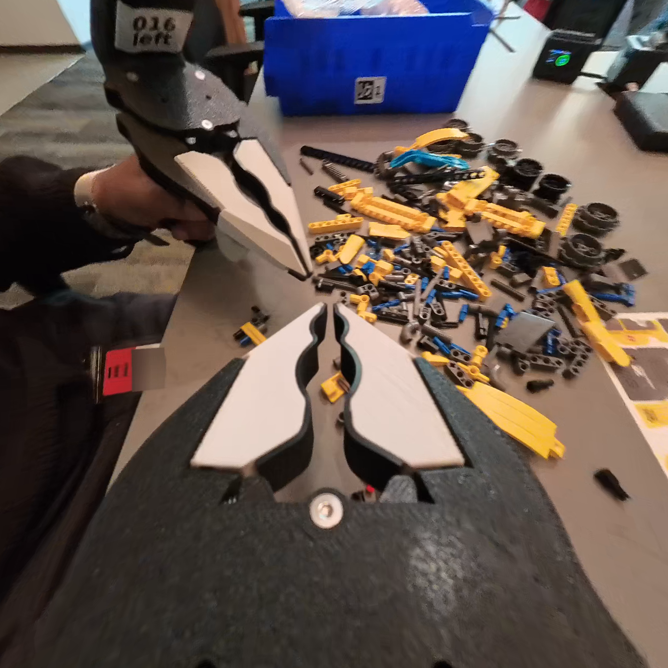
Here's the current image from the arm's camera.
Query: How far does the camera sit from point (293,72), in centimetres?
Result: about 37.4 centimetres
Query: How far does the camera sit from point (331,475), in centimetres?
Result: about 17.2 centimetres
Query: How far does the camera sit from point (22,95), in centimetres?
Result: about 226.4 centimetres
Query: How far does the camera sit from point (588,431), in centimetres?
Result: about 18.5 centimetres
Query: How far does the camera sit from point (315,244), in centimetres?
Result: about 27.2 centimetres
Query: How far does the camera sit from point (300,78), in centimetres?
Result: about 38.0 centimetres
